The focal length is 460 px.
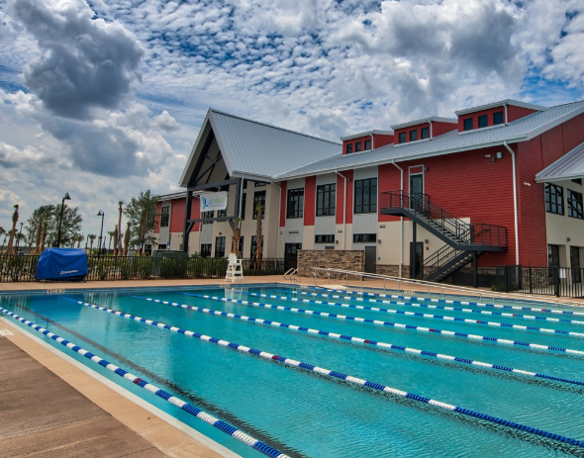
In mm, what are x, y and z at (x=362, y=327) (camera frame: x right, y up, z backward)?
(1739, -2435, -11729)

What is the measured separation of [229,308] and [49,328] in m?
5.84

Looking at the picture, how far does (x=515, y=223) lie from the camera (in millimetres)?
21295

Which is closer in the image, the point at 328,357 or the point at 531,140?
the point at 328,357

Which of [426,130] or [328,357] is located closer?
[328,357]

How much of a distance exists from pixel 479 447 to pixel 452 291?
54.9 ft

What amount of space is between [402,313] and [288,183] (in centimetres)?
1997

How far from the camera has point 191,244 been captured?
134 ft

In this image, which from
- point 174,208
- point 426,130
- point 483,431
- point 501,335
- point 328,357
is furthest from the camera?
point 174,208

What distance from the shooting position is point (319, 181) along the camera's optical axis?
31.0 meters

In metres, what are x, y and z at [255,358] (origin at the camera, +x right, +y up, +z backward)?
(-0.65, -2.24, -8.16)

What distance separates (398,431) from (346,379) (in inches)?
70.1

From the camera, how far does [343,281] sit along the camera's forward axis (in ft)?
85.6

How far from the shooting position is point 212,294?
19478mm

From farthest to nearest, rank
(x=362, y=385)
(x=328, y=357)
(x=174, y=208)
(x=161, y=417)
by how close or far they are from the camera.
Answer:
(x=174, y=208), (x=328, y=357), (x=362, y=385), (x=161, y=417)

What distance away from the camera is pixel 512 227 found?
70.4 feet

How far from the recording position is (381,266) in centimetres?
2646

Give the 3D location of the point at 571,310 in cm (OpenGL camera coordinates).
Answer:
(906, -259, -1556)

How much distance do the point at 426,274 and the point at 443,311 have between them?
9.05 m

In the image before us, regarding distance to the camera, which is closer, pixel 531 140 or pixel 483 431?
pixel 483 431

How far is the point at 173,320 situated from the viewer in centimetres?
1222

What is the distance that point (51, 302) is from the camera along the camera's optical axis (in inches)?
589

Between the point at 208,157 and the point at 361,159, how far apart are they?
12.5 meters
